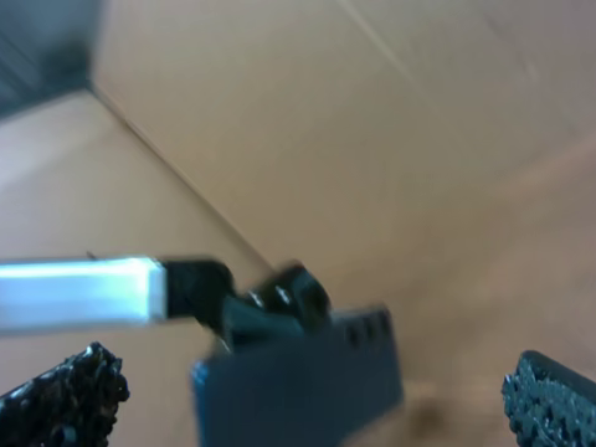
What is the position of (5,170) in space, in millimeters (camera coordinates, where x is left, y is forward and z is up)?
(683, 972, 123)

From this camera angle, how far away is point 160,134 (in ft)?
3.388

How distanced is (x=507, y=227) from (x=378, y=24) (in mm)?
345

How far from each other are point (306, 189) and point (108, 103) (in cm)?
60.1

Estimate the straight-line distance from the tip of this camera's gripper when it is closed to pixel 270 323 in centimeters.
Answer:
16.9

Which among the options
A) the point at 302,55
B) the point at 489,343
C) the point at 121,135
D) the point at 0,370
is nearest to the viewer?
the point at 489,343

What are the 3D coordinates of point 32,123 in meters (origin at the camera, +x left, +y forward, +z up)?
(0.660, 1.032, 0.249)

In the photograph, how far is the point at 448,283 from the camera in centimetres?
49.9

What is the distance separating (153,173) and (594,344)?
1.068 meters

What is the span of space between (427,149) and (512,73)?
17.4 centimetres

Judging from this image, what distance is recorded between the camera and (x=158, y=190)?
1120 millimetres

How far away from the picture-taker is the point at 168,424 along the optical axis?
92.9 centimetres

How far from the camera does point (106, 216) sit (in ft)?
3.421

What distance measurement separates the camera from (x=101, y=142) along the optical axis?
1091mm

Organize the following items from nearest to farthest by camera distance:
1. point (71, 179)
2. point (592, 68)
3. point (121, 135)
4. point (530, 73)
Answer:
1. point (592, 68)
2. point (530, 73)
3. point (71, 179)
4. point (121, 135)

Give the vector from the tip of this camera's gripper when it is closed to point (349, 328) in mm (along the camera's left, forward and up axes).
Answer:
(-30, 180, -37)

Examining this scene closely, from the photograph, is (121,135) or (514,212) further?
(121,135)

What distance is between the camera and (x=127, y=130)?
1.127m

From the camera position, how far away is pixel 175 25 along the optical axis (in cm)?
78.5

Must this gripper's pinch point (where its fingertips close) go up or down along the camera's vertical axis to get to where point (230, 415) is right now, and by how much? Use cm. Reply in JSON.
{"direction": "down", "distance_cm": 6.5}

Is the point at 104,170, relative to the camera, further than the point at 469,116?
Yes

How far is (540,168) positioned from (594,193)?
131mm

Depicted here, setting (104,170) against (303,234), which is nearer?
(303,234)

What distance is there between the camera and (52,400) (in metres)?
0.074

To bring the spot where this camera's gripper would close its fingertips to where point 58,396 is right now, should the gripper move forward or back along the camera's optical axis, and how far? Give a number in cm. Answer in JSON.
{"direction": "back", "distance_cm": 2.0}

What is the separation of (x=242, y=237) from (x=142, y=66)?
485 millimetres

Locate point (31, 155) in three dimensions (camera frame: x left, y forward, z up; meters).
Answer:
(0.647, 1.008, 0.165)
